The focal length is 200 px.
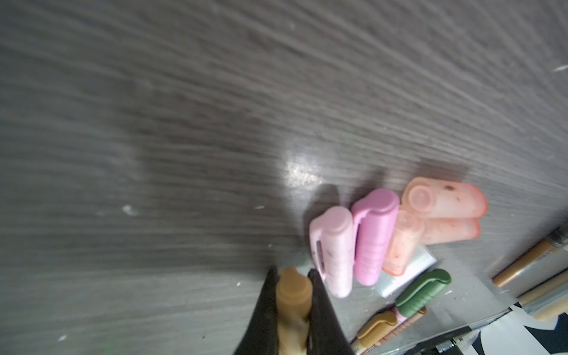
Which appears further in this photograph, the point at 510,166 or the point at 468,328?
the point at 468,328

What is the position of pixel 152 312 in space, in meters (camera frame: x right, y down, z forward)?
(-0.060, 0.058, 0.086)

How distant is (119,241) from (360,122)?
3.20 inches

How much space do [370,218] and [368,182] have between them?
0.042 ft

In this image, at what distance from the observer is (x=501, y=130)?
3.30 inches

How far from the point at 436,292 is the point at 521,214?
0.276 feet

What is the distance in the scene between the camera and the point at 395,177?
0.08 metres

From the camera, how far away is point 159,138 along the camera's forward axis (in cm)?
4.7

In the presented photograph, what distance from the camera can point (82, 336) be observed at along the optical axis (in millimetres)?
82

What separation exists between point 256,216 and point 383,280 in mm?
85

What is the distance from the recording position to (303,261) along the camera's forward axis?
0.319 feet

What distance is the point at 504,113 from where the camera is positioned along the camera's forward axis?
78mm

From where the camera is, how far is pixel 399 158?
0.246 feet

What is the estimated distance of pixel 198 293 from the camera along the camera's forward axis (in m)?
0.09

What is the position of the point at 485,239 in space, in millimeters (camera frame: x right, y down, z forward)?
(155, 53, 159)

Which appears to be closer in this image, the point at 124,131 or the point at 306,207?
the point at 124,131

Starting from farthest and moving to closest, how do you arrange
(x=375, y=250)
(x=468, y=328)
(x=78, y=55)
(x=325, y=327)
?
(x=468, y=328) → (x=375, y=250) → (x=325, y=327) → (x=78, y=55)

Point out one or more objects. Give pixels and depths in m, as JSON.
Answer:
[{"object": "tan cap", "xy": [293, 295], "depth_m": 0.070}]
